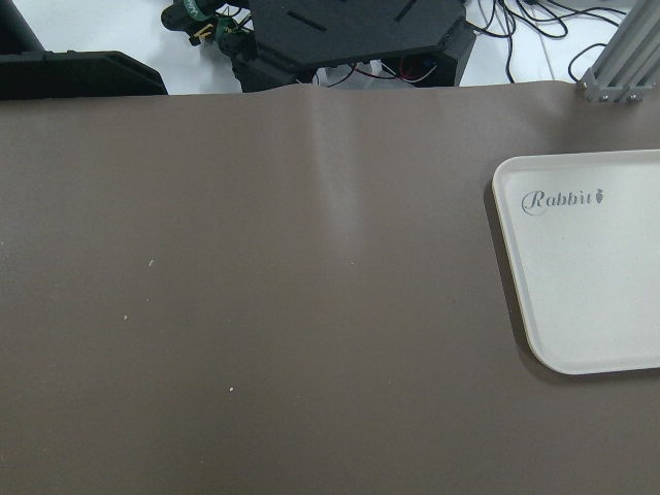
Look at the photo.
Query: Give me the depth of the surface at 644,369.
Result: 42.3 cm
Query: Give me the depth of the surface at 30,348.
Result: 42.0 cm
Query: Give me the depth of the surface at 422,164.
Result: 50.5 cm
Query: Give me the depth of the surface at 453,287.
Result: 45.1 cm
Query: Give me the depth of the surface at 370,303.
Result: 44.3 cm
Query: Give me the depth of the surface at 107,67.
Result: 51.0 cm
